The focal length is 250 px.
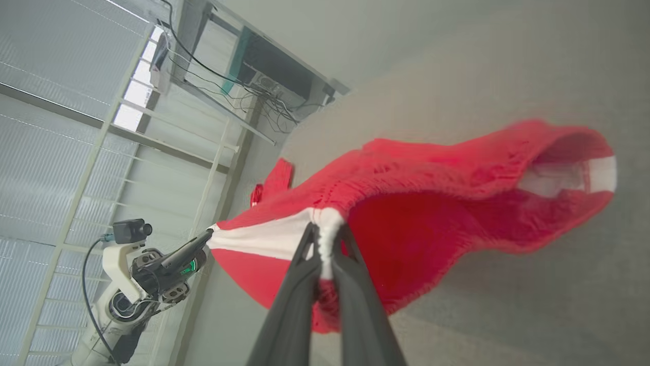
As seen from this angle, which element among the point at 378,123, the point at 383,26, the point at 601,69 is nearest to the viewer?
the point at 601,69

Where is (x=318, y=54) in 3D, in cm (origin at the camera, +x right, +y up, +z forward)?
(-2.1, 40.2, 79.3)

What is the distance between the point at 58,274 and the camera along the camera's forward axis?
135.3cm

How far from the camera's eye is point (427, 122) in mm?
337

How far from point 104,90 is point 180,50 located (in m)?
0.927

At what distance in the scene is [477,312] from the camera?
0.223 metres

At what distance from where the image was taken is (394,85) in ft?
1.414

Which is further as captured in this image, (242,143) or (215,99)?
(242,143)

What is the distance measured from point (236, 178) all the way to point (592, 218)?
1887mm

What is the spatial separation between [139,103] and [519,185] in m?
1.970

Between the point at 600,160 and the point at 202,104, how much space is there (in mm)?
1997

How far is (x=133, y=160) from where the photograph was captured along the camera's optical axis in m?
1.570

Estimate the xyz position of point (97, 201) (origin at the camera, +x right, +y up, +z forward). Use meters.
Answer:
(-1.345, -0.107, 1.466)

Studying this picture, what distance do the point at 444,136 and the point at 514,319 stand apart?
0.197 metres

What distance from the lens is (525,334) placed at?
19.3 cm

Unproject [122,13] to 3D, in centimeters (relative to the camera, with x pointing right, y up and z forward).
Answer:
(-125.0, 104.6, 149.9)

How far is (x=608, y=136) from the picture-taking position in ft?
0.627

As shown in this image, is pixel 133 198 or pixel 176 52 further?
pixel 133 198

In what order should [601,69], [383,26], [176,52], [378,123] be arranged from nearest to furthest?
[601,69] < [378,123] < [383,26] < [176,52]

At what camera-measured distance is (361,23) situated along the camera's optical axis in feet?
2.129

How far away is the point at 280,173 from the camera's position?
0.599 m

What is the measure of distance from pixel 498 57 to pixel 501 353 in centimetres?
31.0

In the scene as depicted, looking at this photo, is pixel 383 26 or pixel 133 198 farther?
pixel 133 198
